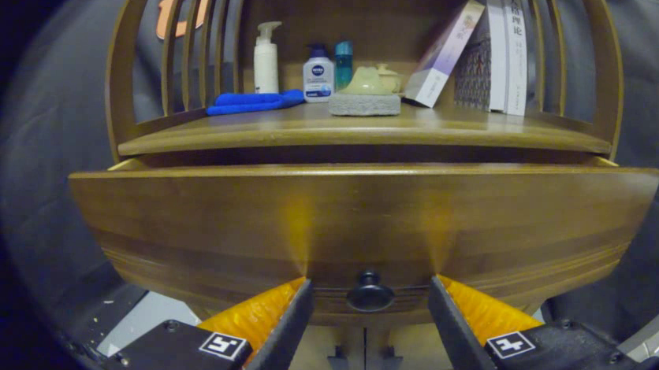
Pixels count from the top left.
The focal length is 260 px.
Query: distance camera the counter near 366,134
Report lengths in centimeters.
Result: Approximately 18.3 cm
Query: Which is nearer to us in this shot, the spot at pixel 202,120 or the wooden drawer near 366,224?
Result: The wooden drawer near 366,224
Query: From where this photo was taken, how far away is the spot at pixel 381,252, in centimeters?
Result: Approximately 13.3 cm
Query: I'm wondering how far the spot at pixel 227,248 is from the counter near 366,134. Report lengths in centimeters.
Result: Approximately 12.9 cm
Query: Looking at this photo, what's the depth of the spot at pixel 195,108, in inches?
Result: Approximately 14.6 in
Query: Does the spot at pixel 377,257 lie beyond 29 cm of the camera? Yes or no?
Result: No
